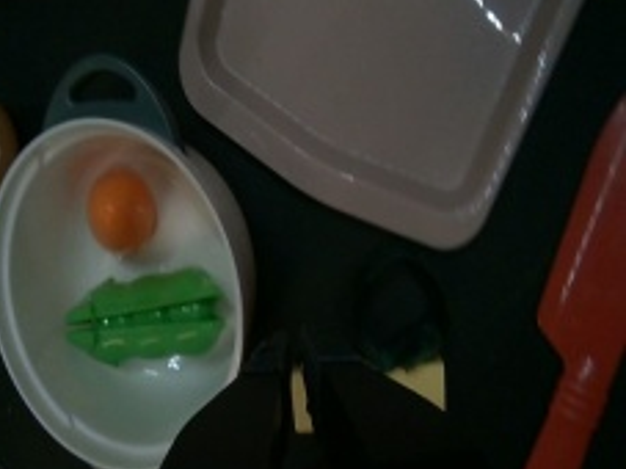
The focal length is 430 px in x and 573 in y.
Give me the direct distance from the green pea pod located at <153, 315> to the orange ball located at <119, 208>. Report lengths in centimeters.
It comes to 4.3 centimeters.
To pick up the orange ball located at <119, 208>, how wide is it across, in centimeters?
About 3.2 centimeters across.
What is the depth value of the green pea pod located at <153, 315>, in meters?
Depth: 0.214 meters.
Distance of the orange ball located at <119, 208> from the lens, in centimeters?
21.1 centimeters or so.
